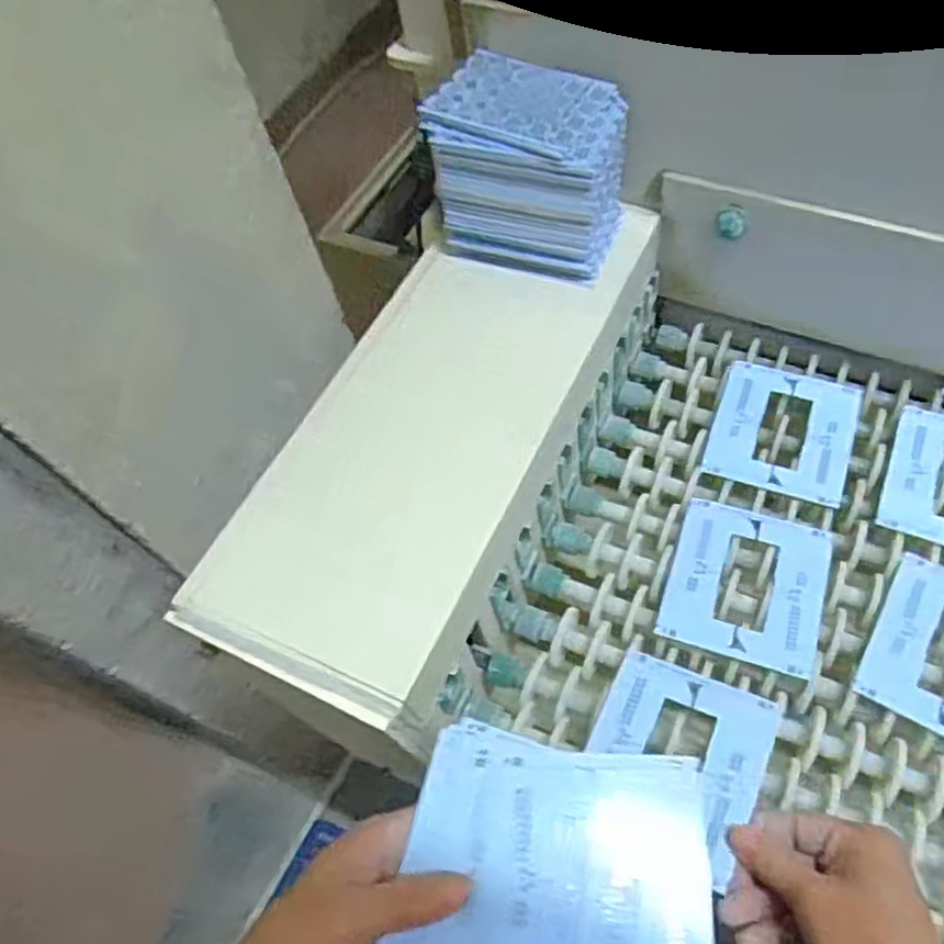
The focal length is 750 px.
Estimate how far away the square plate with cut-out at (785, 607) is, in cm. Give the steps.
Edge pixels: (671, 564), (824, 607)
Physical size ≈ 10.7 cm
Size in the image = √((824 − 671)² + (607 − 564)²) = 159 px
Distance from the camera = focal length × physical size / size in the image = 750 × 10.7 / 159 = 50.5 cm
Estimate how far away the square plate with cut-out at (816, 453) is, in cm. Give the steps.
Edge pixels: (714, 416), (852, 453)
Physical size ≈ 10.8 cm
Size in the image = √((852 − 714)² + (453 − 416)²) = 143 px
Distance from the camera = focal length × physical size / size in the image = 750 × 10.8 / 143 = 56.6 cm
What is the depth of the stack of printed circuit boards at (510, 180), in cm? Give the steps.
Edge pixels: (522, 60), (524, 269)
Physical size ≈ 14.7 cm
Size in the image = √((524 − 522)² + (269 − 60)²) = 209 px
Distance from the camera = focal length × physical size / size in the image = 750 × 14.7 / 209 = 52.8 cm
